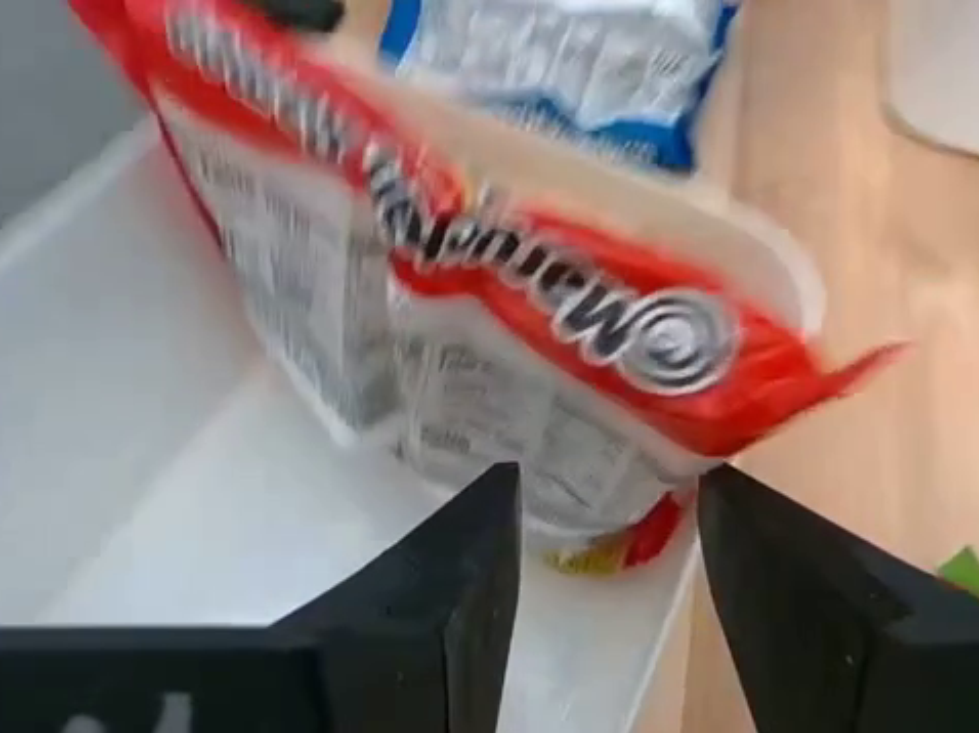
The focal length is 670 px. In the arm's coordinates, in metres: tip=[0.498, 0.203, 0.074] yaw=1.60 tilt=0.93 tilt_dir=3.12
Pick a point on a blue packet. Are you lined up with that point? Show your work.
Blue packet: pixel (588, 72)
Where the gripper would land if it went straight down: (573, 601)
Error right in the image ≈ 0.007 m
Error up in the image ≈ 0.191 m
Image right, in the arm's axes = (cos(yaw), sin(yaw)) = (cos(1.60), sin(1.60)) = (-0.029, 1.000)
Image up, in the arm's axes = (-sin(yaw), cos(yaw)) = (-1.000, -0.029)
Move = error right × image right + error up × image up = 0.007 × (-0.029, 1.000) + 0.191 × (-1.000, -0.029) = (-0.191, 0.001) m
New position = tip + move = (0.498, 0.203) + (-0.191, 0.001) = (0.307, 0.204) m
Distance to move = √((-0.191)² + 0.001²) = 0.191 m
Lined up (within 0.02 m)? 0.191 ≥ 0.02, so no
